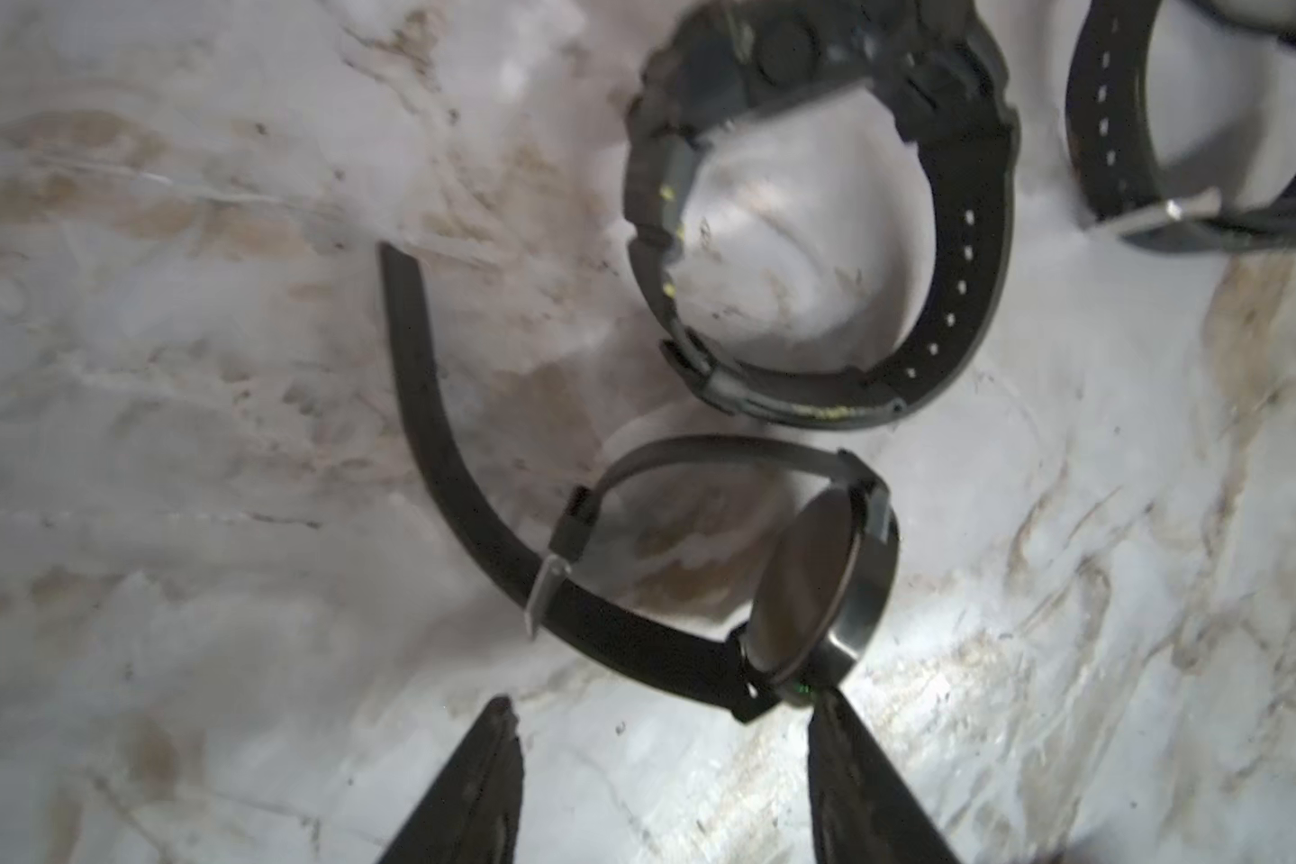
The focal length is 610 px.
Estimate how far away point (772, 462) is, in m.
0.12
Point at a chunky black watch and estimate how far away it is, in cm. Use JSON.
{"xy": [857, 16], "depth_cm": 8.7}
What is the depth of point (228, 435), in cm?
11.7
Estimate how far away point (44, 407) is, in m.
0.11
